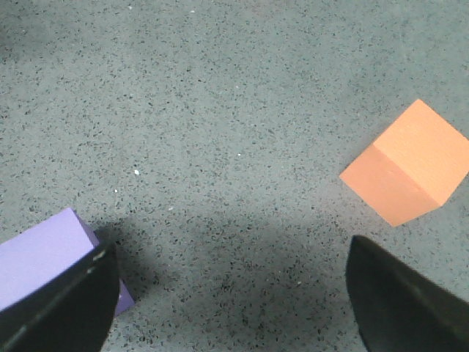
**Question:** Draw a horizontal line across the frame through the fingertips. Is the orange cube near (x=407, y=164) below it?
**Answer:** no

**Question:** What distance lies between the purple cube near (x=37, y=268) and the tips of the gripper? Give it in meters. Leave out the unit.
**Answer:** 0.131

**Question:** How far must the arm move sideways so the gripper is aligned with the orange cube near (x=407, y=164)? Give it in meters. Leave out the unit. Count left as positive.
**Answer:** -0.115

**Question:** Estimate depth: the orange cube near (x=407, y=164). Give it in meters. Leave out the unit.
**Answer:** 0.247

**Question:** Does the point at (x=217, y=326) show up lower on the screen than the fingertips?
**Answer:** yes

